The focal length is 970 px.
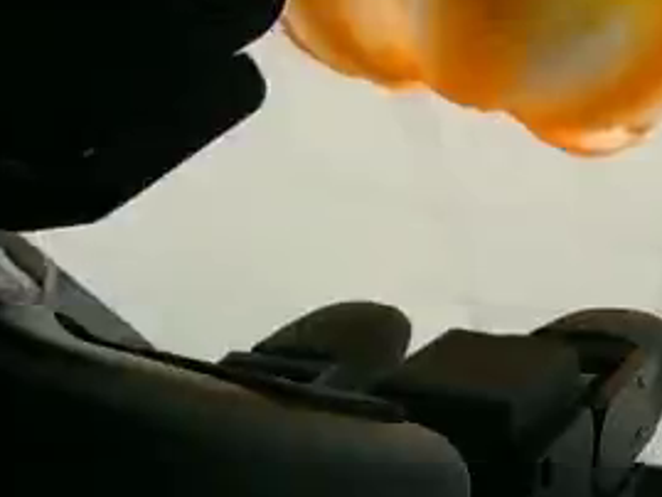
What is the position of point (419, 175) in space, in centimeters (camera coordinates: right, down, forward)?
(3.1, -2.5, 33.3)

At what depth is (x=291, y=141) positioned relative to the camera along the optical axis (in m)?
0.339

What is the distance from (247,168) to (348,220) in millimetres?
44

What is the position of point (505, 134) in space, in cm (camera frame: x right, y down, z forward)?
(5.4, -3.5, 29.4)

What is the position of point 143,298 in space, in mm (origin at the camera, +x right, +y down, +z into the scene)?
(-99, 27, 542)

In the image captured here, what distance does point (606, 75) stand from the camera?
197 mm

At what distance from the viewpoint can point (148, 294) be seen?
53.1cm

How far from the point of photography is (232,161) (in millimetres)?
366

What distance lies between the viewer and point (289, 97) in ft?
1.031

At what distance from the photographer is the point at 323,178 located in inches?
14.05

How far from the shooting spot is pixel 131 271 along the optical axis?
508mm

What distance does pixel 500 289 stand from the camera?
39.7 cm

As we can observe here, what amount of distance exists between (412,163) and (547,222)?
5.3cm

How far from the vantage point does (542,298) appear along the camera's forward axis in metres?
0.394
